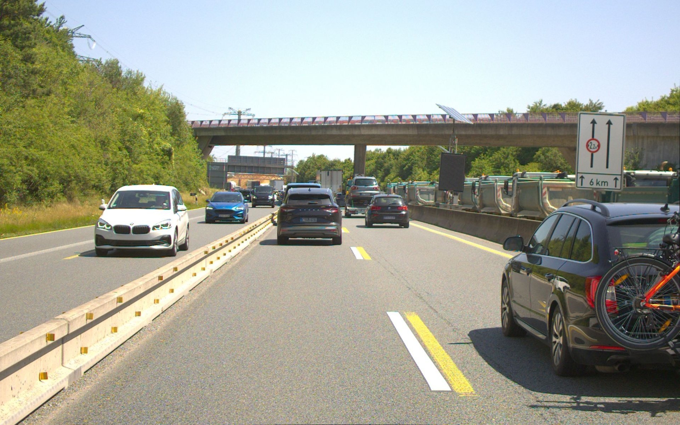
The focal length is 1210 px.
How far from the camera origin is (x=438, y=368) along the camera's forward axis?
34.1 feet

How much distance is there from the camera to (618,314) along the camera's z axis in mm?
8075

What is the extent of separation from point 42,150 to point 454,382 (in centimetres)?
4423

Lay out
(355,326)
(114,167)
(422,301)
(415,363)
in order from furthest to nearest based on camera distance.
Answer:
(114,167), (422,301), (355,326), (415,363)

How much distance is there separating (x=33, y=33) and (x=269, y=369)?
59.0 metres

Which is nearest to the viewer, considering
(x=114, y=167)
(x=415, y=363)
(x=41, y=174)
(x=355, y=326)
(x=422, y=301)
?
(x=415, y=363)

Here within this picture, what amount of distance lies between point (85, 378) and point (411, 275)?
41.6 ft

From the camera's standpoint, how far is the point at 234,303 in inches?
633

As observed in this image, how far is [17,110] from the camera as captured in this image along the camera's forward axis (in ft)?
164

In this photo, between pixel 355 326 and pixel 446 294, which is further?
pixel 446 294

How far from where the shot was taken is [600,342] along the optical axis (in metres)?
8.74

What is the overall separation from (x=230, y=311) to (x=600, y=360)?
720cm

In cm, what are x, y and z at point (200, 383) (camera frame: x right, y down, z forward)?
(-107, 137, 952)

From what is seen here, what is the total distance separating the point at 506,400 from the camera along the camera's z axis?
8854mm

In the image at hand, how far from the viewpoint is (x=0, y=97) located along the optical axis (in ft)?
156

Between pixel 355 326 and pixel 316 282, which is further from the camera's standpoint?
pixel 316 282

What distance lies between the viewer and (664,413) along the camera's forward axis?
8.51m

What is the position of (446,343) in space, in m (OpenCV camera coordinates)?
(1.10, 1.35, 12.25)

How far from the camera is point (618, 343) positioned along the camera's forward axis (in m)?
8.31

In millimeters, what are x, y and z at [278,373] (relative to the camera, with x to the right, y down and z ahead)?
(-491, 1354, 10009)

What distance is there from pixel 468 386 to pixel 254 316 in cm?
562

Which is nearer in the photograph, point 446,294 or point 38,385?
point 38,385

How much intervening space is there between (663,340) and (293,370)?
3.34m
